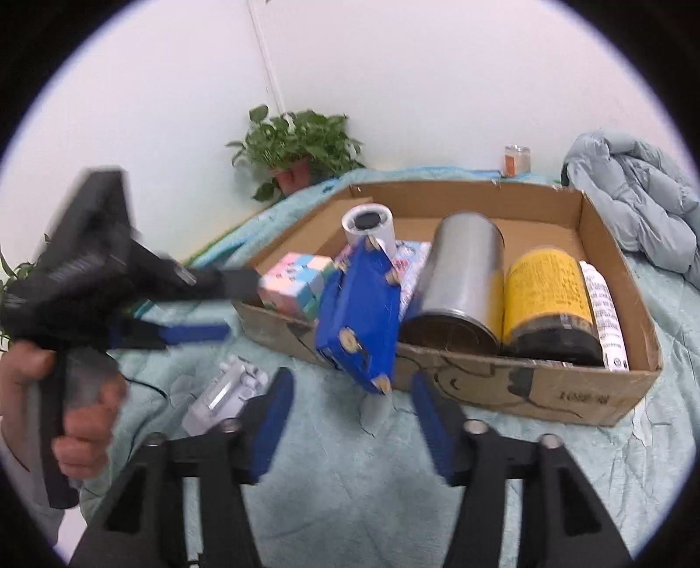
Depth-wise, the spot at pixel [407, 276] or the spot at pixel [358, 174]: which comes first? The spot at pixel [407, 276]
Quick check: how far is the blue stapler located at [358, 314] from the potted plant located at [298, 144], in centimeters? 74.5 centimetres
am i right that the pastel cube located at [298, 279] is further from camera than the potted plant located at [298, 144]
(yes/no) No
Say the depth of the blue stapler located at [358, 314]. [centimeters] 16.5 centimetres
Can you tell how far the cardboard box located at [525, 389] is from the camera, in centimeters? 14.5 centimetres
